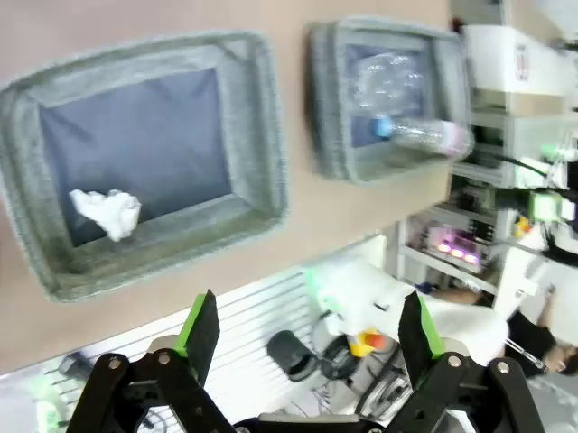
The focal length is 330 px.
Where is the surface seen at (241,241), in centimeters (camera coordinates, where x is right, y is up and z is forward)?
(-4.7, -2.0, 37.0)

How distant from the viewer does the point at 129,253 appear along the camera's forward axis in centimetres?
35.5

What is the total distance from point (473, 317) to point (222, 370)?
0.54m

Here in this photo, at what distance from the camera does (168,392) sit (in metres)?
0.09

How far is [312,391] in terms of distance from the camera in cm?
88.0

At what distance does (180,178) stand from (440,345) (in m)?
0.35

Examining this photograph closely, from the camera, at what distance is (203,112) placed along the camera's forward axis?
14.77 inches

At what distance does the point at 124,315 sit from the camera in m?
0.38

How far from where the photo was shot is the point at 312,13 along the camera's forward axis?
0.40 m

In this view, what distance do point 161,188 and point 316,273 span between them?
1.349 ft

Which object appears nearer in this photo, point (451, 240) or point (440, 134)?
point (440, 134)

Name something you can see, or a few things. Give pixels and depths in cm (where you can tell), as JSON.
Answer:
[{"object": "white paper wad", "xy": [109, 212], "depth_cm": 31.7}, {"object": "clear bottle", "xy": [420, 135]}]

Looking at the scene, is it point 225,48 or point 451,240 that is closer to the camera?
point 225,48

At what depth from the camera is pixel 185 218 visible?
1.316 feet

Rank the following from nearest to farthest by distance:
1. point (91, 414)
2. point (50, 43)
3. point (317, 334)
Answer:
point (91, 414)
point (50, 43)
point (317, 334)

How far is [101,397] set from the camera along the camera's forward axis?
3.20 inches

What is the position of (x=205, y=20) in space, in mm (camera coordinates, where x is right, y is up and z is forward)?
(-97, 254, 348)

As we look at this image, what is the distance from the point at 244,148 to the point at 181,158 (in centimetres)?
7.9
